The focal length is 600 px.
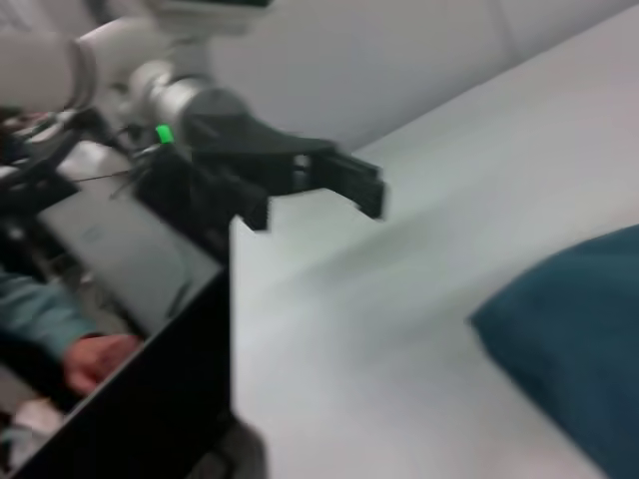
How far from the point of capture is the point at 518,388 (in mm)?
333

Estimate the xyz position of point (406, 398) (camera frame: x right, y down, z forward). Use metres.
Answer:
(0.049, 0.095, 0.368)

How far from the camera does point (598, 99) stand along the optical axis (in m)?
0.579

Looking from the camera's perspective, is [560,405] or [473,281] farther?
[473,281]

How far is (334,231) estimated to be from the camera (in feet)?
1.999

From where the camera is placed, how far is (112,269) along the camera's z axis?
1.527 meters

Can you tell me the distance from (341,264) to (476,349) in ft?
0.634

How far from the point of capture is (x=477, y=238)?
47.8cm

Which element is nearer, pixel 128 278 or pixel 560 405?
pixel 560 405

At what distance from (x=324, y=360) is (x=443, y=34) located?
1.645 feet

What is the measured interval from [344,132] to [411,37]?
14.4 centimetres

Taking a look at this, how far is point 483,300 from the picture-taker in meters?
0.411

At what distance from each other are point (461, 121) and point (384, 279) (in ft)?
0.940

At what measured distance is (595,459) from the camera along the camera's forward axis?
278mm

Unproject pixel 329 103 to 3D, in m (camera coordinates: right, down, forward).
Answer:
(0.006, -0.180, 0.784)

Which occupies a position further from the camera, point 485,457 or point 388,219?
point 388,219

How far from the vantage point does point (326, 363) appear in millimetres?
434

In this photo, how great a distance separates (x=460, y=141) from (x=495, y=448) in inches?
15.95

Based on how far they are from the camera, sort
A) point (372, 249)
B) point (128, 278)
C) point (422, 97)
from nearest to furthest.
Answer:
point (372, 249) < point (422, 97) < point (128, 278)

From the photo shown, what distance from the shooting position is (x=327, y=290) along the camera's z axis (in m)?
0.518

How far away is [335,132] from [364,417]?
1.637 feet

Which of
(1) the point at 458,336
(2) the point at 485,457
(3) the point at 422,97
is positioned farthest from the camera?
(3) the point at 422,97

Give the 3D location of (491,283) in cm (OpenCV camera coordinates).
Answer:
(11.6, 2.9, 42.2)
